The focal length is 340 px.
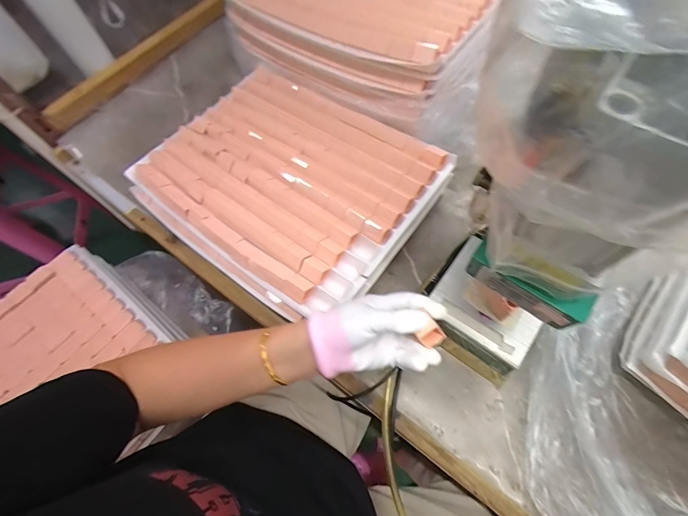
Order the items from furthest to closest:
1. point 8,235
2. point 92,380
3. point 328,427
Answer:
point 8,235 → point 328,427 → point 92,380

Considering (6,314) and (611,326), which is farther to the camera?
(6,314)

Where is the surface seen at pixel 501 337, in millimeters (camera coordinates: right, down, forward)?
(183, 92, 397)

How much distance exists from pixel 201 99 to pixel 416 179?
1.827ft

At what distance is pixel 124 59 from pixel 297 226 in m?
0.563

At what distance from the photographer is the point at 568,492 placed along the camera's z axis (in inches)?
14.23

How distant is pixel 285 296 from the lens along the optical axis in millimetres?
425

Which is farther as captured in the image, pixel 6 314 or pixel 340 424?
pixel 6 314

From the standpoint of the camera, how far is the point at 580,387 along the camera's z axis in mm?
398

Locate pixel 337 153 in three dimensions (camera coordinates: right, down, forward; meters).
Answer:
(-0.010, -0.152, 0.500)

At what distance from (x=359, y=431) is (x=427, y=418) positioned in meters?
0.180

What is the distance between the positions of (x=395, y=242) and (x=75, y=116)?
690 mm

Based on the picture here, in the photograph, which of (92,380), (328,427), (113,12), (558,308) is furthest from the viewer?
(113,12)

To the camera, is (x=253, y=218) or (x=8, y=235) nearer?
(x=253, y=218)

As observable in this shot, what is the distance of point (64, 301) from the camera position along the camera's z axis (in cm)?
58.3

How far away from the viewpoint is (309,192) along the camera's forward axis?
467 mm

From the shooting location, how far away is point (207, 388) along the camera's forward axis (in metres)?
0.344

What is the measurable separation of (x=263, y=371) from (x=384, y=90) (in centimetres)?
39.3

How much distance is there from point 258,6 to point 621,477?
0.763 metres

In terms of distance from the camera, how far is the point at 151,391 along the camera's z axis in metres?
0.340

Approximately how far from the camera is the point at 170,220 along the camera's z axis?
1.657 feet

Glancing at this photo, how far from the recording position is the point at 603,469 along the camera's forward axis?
14.09 inches

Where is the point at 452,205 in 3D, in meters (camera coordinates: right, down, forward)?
(0.169, -0.082, 0.534)
